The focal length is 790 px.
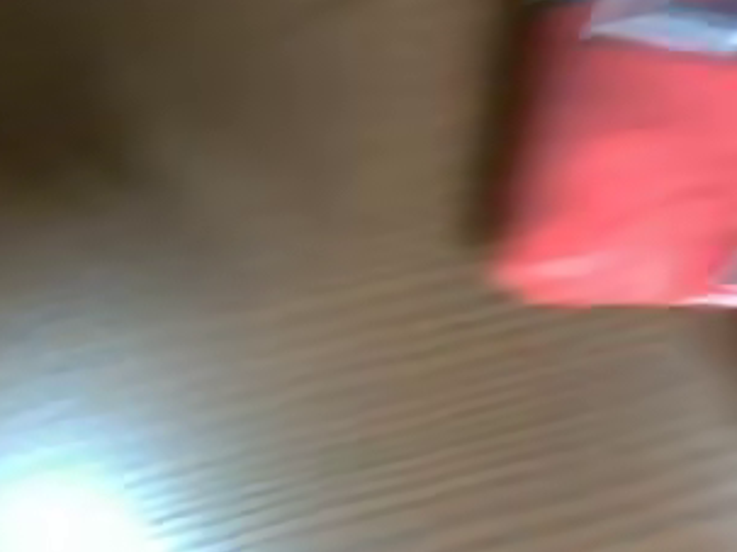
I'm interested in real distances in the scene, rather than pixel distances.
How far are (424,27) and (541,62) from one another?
0.095 feet

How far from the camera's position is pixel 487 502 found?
0.200 metres

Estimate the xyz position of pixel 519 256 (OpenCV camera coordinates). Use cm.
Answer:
(3.3, -0.4, 18.3)

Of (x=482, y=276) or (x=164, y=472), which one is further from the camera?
(x=482, y=276)

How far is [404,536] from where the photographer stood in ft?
0.623

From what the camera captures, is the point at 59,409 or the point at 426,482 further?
the point at 426,482

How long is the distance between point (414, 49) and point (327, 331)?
0.063 meters

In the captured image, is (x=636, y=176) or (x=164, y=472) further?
(x=636, y=176)

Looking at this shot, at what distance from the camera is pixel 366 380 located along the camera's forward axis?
0.179m

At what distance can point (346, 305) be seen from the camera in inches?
6.86

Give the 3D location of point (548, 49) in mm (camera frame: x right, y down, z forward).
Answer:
(39, -50, 184)

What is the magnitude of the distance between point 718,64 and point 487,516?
120mm

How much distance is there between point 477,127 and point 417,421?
0.225 ft

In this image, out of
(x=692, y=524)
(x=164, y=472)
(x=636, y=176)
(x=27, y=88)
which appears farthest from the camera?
(x=692, y=524)

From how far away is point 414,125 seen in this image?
17.6 cm

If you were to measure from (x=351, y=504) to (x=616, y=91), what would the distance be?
0.110 metres

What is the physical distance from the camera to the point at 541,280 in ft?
0.606

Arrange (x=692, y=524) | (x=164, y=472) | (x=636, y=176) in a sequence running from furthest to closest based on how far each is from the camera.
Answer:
1. (x=692, y=524)
2. (x=636, y=176)
3. (x=164, y=472)

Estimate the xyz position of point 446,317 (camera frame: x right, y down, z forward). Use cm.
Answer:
(1.8, 1.0, 18.6)

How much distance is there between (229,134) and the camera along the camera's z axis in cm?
15.8

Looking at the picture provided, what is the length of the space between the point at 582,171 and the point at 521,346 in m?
0.044

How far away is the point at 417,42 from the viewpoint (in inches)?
6.85

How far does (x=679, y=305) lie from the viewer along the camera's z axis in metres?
0.218
